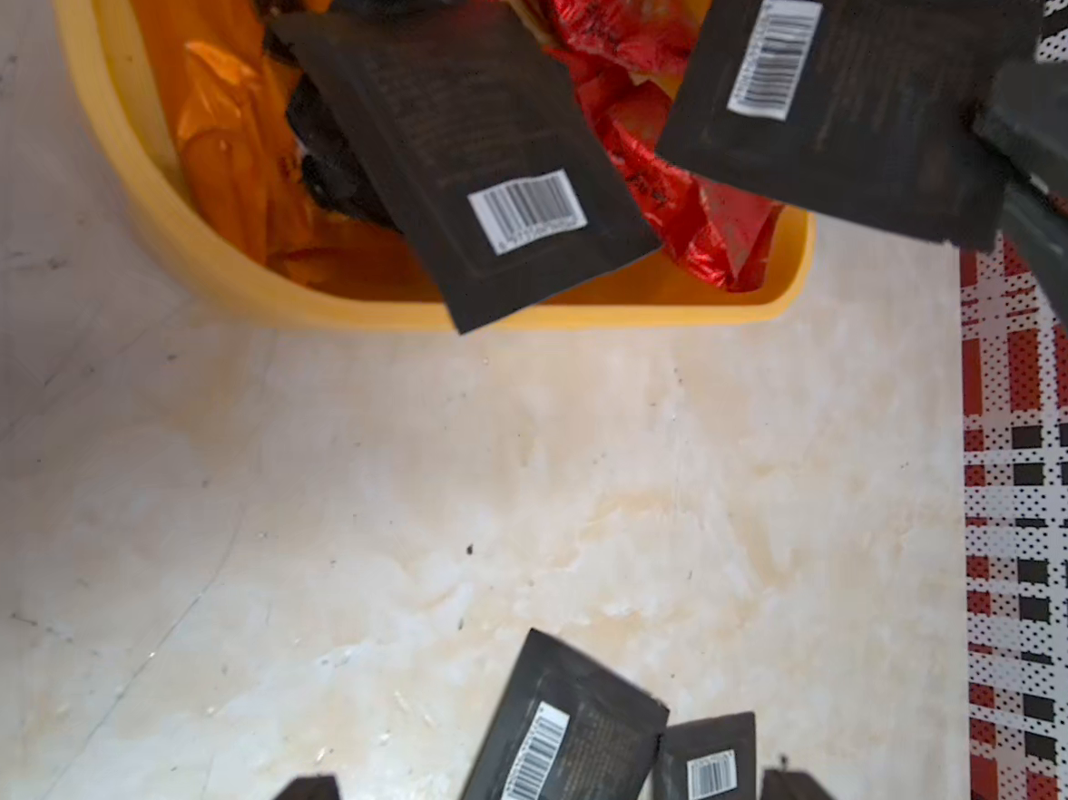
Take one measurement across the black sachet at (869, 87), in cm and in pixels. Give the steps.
Actual size: about 7.7 cm
Opposite edges: (699, 42), (974, 116)
Size in pixels = sqrt((974 - 699)^2 + (116 - 42)^2) = 285 px
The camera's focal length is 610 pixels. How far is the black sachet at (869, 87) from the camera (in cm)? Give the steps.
Distance from the camera = focal length * actual size / size in pixels = 610 * 7.7 / 285 = 16.5 cm
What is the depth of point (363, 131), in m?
0.15
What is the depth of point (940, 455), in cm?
48.0
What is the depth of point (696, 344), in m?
0.30
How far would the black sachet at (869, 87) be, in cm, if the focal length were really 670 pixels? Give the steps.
Distance from the camera = focal length * actual size / size in pixels = 670 * 7.7 / 285 = 18.1 cm
